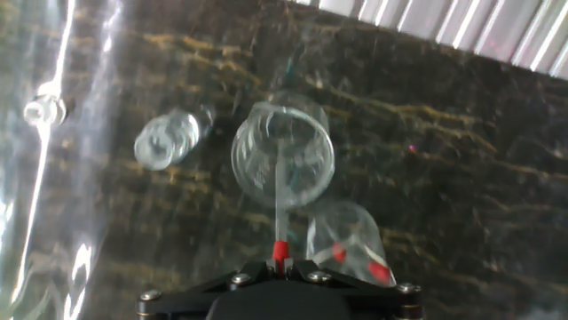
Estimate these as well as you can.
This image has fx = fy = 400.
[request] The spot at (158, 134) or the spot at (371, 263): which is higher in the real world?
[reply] It's the spot at (371, 263).
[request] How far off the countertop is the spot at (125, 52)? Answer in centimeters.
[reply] Its height is 0.0cm.
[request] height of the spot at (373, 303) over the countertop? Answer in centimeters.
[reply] It's 30.9cm up.
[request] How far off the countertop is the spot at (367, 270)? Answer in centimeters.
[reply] It's 9.4cm up.
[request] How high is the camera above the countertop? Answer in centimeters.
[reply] The camera is at 40.9cm.
